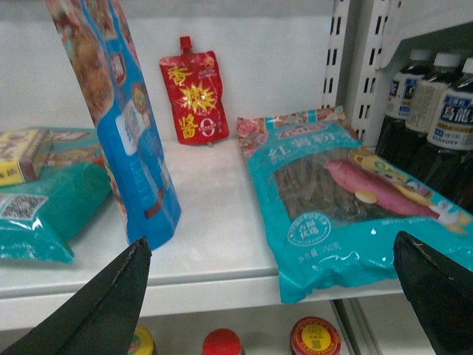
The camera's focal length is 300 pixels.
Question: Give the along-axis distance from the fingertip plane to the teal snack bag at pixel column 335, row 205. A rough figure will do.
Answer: 0.17 m

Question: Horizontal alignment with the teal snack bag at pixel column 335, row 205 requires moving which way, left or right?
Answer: Right

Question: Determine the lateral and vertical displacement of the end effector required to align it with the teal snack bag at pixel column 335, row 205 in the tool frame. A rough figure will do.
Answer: 0.08 m right, 0.10 m down

